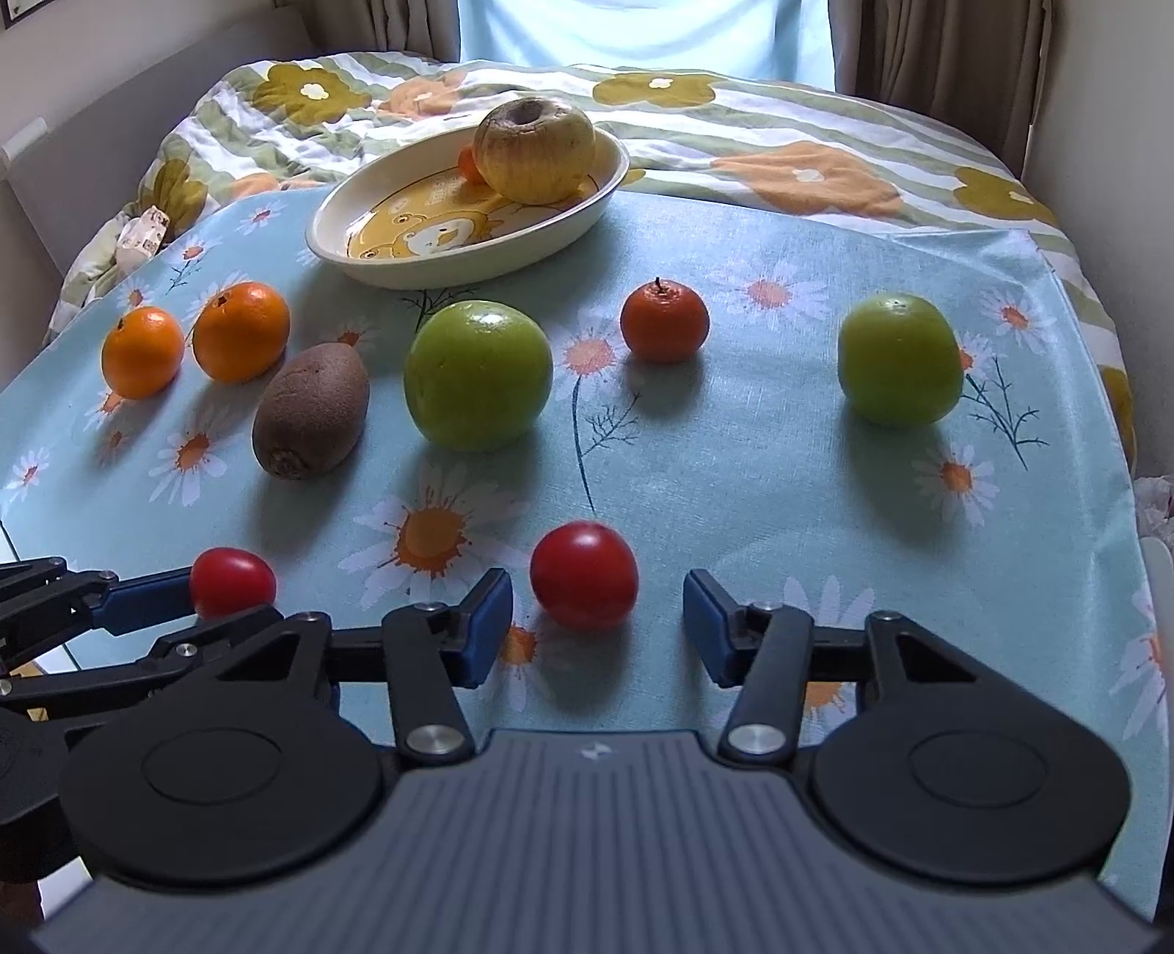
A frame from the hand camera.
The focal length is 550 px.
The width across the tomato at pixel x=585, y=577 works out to 3 cm.
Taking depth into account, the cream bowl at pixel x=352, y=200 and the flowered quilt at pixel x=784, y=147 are 72 cm apart.
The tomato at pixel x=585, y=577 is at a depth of 15 cm.
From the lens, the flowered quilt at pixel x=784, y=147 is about 76 cm away.
